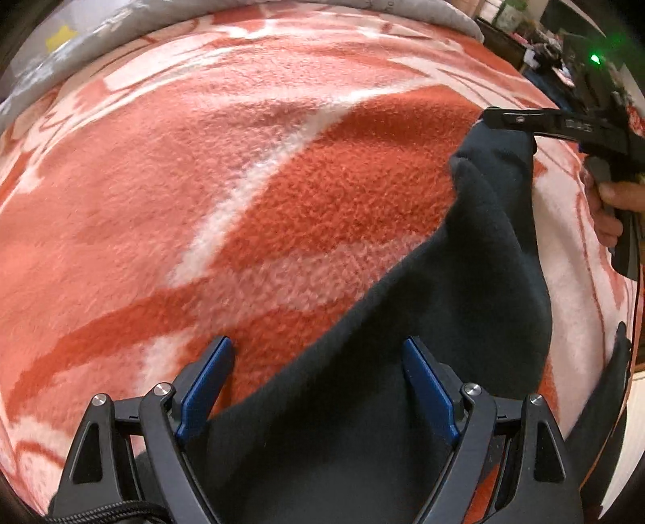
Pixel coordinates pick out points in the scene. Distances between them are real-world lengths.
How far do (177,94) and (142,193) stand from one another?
0.164m

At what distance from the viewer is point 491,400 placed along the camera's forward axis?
0.062m

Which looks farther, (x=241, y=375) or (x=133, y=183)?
(x=133, y=183)

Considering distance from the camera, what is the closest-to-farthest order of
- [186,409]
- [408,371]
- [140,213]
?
[186,409]
[408,371]
[140,213]

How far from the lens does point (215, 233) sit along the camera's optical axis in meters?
0.156

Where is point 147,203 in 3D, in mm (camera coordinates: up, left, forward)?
(54, 135, 160)

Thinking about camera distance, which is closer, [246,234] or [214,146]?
[246,234]

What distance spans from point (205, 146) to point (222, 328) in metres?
0.154

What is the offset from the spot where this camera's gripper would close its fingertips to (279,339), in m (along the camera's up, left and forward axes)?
(-0.004, 0.021, 0.006)

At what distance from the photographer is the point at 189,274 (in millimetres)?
145

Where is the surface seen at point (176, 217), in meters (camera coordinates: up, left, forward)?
(0.039, 0.101, 0.157)

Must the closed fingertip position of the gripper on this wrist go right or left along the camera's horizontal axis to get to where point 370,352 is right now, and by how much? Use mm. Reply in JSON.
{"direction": "right", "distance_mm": 30}

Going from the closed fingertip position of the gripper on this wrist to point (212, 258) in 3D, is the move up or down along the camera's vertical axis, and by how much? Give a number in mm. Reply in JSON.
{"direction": "up", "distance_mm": 43}

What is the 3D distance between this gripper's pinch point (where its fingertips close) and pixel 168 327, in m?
0.092

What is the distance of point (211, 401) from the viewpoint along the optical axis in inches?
3.53

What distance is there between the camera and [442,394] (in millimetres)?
73

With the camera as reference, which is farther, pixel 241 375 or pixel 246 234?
pixel 246 234

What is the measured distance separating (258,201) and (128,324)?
0.126 m

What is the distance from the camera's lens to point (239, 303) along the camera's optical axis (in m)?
0.142

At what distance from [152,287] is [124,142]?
18.7 centimetres

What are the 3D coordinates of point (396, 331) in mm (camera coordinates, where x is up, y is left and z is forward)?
(-33, -44, 130)

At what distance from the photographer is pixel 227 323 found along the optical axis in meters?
0.138

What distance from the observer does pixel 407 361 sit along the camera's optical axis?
0.112 m

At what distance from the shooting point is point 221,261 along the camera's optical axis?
0.150 metres

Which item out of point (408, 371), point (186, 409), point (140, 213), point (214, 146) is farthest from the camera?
point (214, 146)

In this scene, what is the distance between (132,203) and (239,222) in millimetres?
104

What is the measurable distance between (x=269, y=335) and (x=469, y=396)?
0.107 meters
